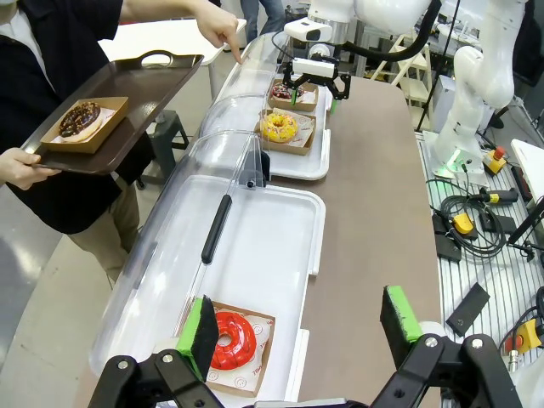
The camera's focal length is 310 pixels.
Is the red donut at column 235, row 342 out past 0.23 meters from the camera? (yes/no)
yes
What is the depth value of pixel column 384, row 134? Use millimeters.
approximately 793 millimeters
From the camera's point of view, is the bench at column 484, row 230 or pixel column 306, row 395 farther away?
the bench at column 484, row 230
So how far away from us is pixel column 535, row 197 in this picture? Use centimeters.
approximately 77.2 centimeters
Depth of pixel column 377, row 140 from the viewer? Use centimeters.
approximately 77.6 centimeters
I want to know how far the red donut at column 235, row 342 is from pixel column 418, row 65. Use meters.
approximately 1.894 meters
